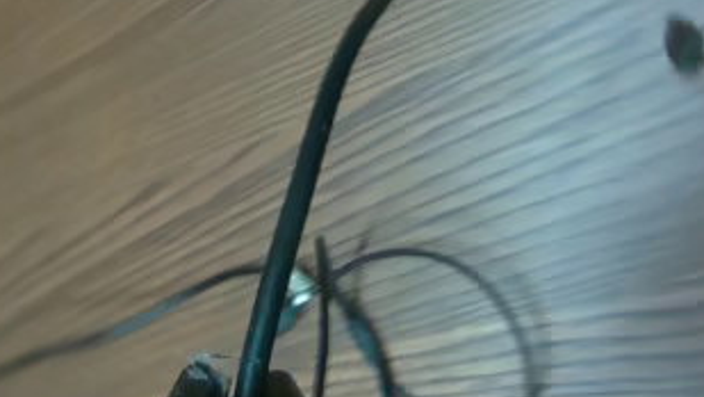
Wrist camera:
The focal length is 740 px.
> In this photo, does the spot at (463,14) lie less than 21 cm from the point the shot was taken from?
no
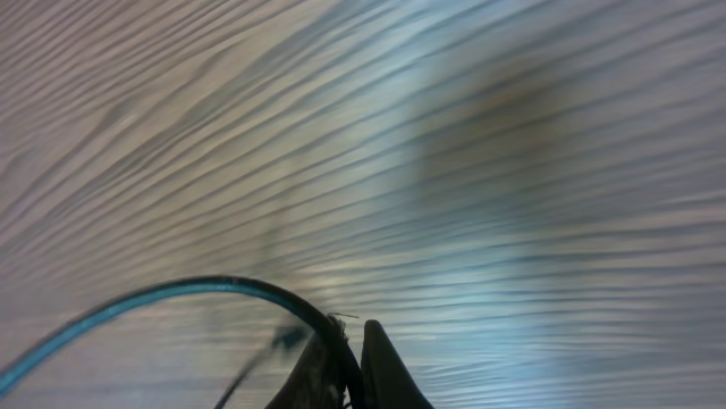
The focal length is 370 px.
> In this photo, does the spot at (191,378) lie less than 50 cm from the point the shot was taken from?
yes
